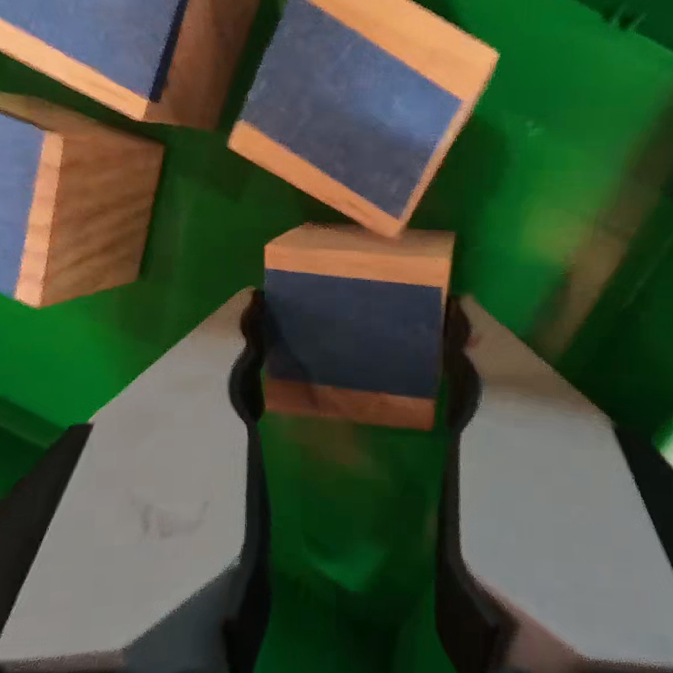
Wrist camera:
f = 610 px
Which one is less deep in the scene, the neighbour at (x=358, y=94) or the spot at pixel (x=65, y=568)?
The closer one is the spot at pixel (x=65, y=568).
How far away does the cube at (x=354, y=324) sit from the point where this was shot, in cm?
Roughly 13.0 cm.
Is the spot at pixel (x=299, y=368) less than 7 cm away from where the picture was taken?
No
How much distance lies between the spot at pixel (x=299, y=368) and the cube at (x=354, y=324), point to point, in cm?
roughly 1.7 cm
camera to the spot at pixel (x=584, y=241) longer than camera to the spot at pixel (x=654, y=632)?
Yes
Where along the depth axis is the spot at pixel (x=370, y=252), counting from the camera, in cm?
Depth: 12.7 cm.
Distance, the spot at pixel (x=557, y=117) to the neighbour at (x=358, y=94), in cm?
Close to 5.6 cm.
